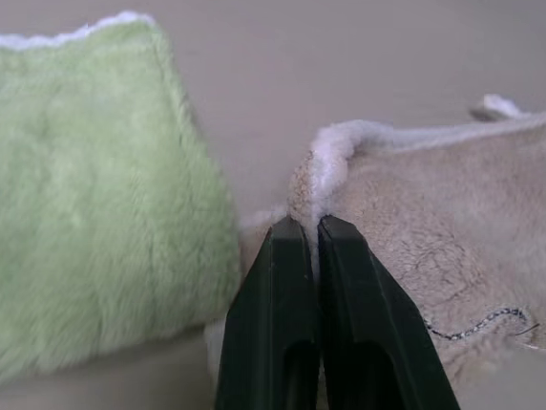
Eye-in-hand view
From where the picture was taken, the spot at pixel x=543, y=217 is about 5 inches away.
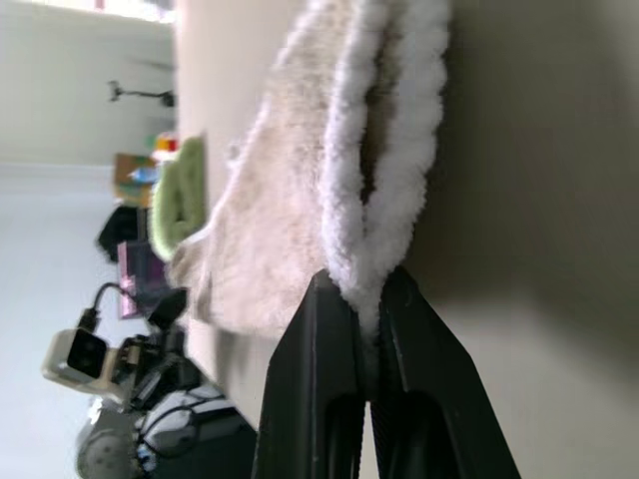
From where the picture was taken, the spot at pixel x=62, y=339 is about 14 inches away.
